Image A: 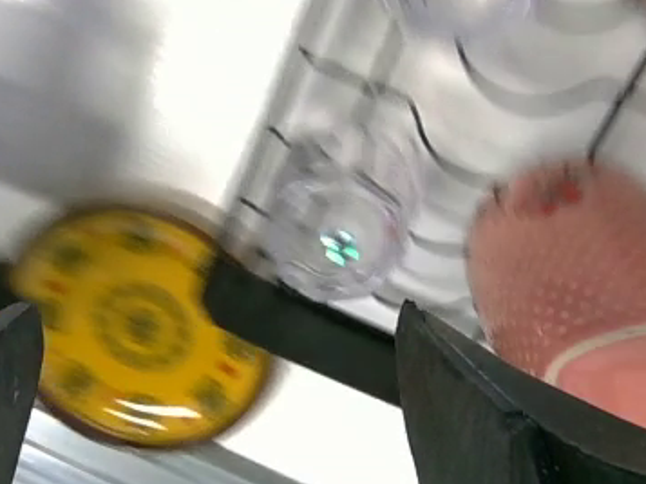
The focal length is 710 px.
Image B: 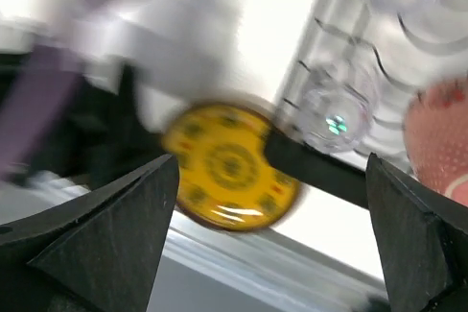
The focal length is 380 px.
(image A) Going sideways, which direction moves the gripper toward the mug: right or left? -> right
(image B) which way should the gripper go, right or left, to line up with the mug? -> right
